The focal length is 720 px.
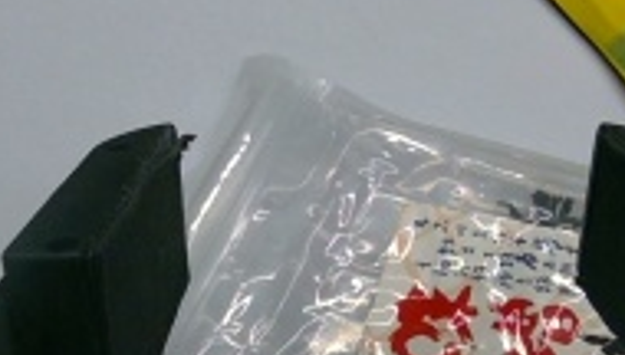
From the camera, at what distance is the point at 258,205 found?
24.2cm

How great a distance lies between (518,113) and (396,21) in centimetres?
7.1

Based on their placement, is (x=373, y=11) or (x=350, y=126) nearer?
(x=350, y=126)

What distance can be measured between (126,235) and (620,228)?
0.213 ft

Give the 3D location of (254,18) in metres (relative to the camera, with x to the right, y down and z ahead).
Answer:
(-0.025, -0.069, 0.314)

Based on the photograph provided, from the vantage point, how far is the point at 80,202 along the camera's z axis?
8.4cm

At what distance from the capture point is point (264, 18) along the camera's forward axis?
0.315 meters

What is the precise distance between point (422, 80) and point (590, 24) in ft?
0.271

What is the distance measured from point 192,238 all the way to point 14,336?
0.160 m

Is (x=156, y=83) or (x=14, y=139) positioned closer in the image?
(x=14, y=139)

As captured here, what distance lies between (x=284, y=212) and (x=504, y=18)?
15.1 cm

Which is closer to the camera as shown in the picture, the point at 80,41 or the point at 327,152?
the point at 327,152

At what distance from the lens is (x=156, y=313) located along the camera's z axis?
0.092m

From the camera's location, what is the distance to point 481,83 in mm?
291

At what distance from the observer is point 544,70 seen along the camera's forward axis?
0.978 feet

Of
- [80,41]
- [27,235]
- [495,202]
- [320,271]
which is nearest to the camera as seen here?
[27,235]

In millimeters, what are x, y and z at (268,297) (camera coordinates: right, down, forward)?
(-13, 37, 217)

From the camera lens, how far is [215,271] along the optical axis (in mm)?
223

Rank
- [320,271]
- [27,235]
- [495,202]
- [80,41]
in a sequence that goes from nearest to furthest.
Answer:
1. [27,235]
2. [320,271]
3. [495,202]
4. [80,41]

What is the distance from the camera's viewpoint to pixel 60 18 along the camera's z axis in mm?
309

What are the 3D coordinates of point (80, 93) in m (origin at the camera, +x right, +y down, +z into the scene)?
(-0.089, -0.032, 0.279)

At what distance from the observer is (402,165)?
0.847 feet

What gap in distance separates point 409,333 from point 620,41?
0.577 feet
